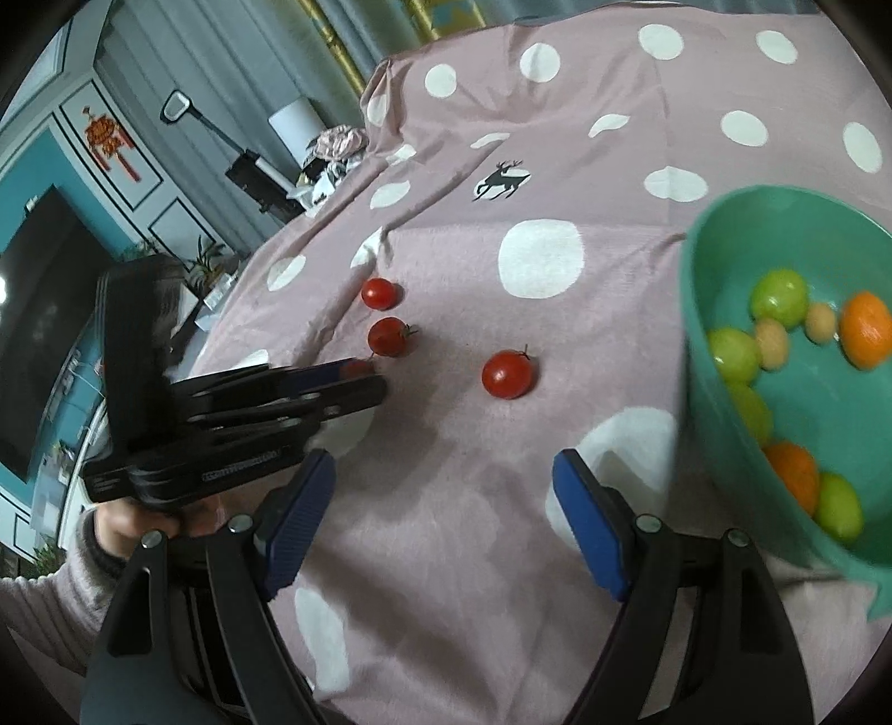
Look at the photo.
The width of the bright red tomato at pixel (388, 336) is 3.1 cm.
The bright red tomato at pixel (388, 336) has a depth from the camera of 24.6 cm.
